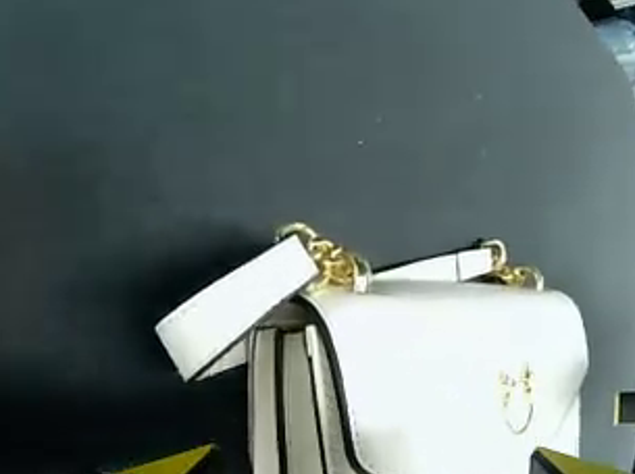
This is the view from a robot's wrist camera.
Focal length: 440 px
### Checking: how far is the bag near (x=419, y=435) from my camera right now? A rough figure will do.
5 in.

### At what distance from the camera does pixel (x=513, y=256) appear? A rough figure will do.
11 in.

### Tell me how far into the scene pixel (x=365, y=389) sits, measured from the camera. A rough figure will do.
5 in.

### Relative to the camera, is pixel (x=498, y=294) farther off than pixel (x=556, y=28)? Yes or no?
No.

